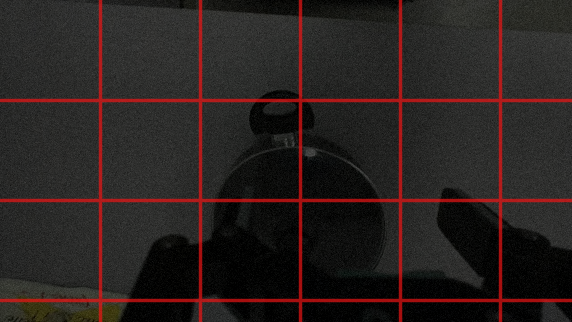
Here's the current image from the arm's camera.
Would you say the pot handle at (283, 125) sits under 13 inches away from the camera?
No
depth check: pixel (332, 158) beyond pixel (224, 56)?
No
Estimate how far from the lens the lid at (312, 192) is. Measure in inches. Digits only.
17.7
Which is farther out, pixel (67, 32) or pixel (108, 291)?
pixel (108, 291)
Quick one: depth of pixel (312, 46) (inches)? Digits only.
19.1
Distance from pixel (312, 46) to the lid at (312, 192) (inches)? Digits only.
8.5
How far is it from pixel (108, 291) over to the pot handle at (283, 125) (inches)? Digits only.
21.1
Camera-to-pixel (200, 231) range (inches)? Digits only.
23.8
